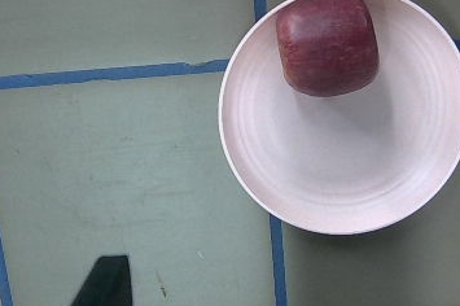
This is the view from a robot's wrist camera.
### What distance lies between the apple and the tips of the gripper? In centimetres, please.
26.0

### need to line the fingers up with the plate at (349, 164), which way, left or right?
right

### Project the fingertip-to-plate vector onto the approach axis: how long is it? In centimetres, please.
33.3

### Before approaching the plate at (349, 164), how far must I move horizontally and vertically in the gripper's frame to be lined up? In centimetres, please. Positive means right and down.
4.7, 6.4

